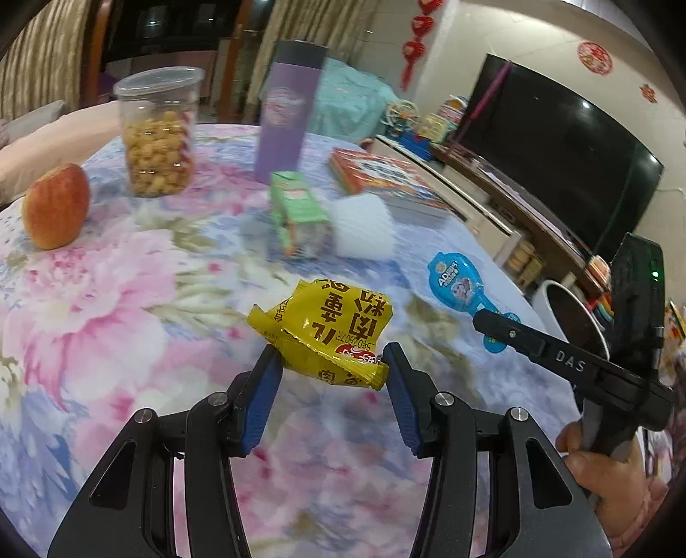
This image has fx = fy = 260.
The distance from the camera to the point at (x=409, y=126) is 62.2 inches.
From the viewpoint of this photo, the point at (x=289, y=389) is 5.9 inches away.
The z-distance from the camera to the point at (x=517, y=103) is 35.8 inches.
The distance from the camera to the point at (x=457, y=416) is 2.5 inches.
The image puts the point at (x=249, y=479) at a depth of 4.3 inches.
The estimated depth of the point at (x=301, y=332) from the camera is 4.1 inches.
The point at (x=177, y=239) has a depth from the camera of 8.4 inches.
